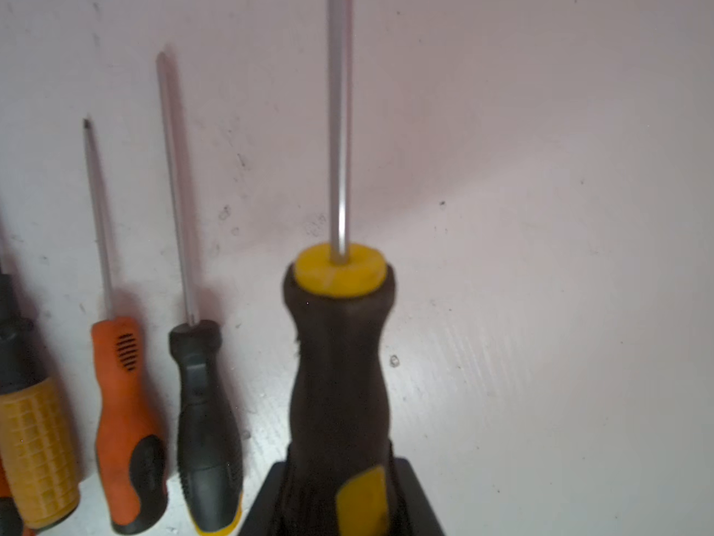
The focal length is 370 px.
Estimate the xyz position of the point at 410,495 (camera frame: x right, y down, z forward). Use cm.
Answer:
(1.0, 4.0, 7.0)

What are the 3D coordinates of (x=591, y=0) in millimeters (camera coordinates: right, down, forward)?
(105, -112, 169)

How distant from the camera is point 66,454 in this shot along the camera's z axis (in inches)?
5.75

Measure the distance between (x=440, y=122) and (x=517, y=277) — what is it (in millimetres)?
78

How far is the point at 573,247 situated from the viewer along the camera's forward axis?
0.19m

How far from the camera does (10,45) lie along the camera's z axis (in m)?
0.13

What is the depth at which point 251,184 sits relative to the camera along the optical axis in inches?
6.06

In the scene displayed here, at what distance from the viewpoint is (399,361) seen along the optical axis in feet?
0.58

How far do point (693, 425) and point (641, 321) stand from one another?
0.07m

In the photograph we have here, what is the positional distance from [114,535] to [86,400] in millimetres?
65

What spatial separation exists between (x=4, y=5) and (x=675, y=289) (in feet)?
1.05

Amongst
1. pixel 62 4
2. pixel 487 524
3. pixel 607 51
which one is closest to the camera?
pixel 62 4

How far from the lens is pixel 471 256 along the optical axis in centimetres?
17.6

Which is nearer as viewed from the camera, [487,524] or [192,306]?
[192,306]

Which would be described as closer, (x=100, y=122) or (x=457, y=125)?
(x=100, y=122)

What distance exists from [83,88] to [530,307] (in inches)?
8.39

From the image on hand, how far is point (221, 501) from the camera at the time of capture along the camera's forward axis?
0.15 meters

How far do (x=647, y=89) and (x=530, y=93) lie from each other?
61mm

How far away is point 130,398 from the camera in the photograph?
144 millimetres

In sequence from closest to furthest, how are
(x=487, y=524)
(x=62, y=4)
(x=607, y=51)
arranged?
(x=62, y=4)
(x=607, y=51)
(x=487, y=524)

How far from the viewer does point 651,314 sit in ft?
0.66

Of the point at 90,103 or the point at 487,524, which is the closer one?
the point at 90,103

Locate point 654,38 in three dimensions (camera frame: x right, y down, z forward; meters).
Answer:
(0.139, -0.100, 0.178)
